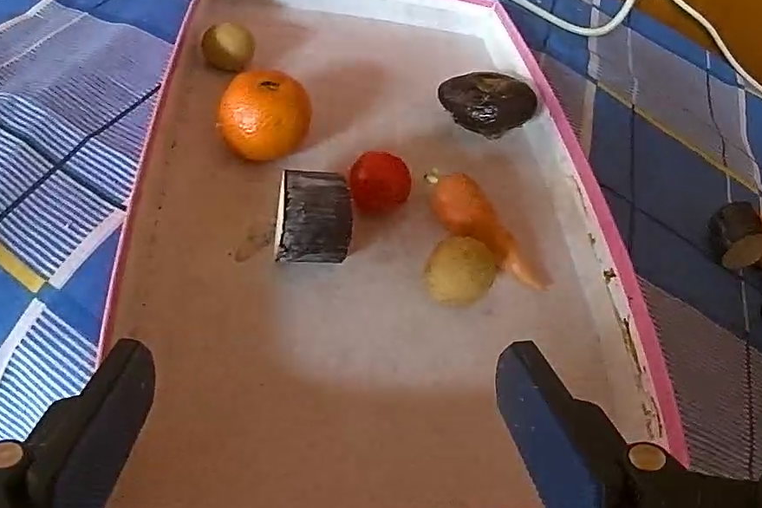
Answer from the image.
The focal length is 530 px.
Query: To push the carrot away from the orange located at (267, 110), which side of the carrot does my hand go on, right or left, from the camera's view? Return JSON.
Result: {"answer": "left"}
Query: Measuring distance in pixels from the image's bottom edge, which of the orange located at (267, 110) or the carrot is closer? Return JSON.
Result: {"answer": "the carrot"}
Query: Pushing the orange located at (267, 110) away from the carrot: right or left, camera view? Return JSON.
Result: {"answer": "left"}
